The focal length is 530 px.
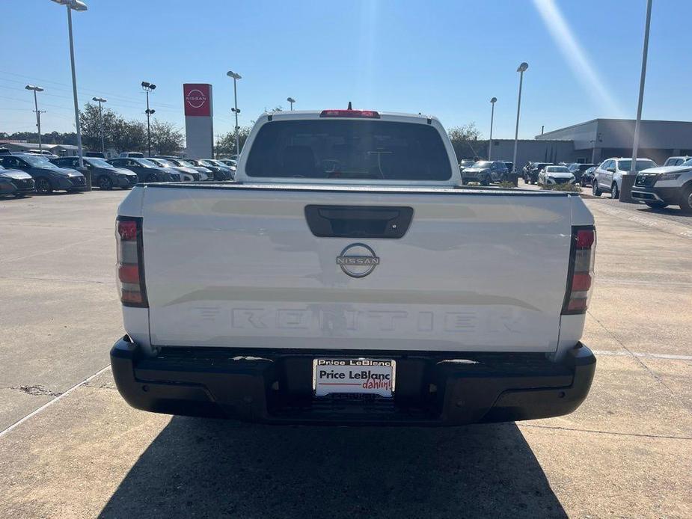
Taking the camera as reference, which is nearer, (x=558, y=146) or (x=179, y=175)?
(x=179, y=175)

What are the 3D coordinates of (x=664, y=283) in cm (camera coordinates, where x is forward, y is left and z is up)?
(782, -474, -35)

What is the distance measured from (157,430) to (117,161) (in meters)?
29.2

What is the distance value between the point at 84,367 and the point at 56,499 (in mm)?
1796

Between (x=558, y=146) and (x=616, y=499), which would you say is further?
(x=558, y=146)

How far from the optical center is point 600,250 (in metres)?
10.6

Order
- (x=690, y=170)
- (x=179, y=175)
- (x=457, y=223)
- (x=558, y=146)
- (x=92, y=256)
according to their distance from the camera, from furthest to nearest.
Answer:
(x=558, y=146), (x=179, y=175), (x=690, y=170), (x=92, y=256), (x=457, y=223)

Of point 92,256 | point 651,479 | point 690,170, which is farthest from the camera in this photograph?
point 690,170

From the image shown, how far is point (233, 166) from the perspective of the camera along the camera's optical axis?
41812 mm

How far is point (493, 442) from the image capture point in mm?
3373

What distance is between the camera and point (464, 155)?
243 ft

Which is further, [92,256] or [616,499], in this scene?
[92,256]

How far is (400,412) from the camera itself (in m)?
2.49

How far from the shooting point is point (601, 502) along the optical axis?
2748 mm

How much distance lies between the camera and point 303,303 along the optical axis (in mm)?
2420

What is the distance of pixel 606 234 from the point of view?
12.8m

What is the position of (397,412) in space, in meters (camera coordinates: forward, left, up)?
(2.49, -0.24, -0.72)

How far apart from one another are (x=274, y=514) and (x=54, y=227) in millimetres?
12079

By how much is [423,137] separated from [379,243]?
2414 mm

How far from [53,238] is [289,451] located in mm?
9685

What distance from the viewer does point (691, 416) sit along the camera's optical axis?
12.2ft

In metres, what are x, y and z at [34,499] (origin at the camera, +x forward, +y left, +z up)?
(2.70, 1.60, -1.23)

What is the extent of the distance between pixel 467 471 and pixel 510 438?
21.6 inches
